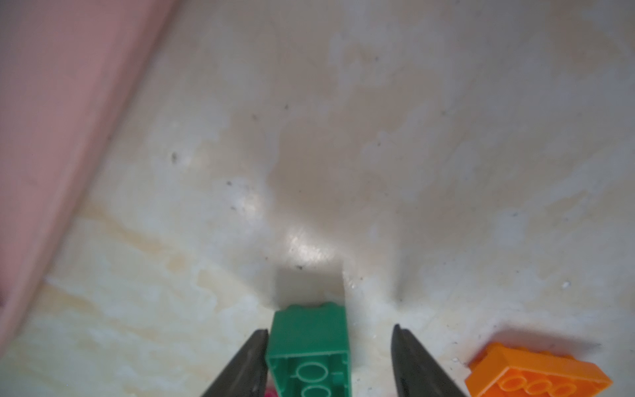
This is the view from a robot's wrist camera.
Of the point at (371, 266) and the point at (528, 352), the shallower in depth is the point at (371, 266).
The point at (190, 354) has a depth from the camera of 4.6 in.
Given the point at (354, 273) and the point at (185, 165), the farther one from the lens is the point at (354, 273).
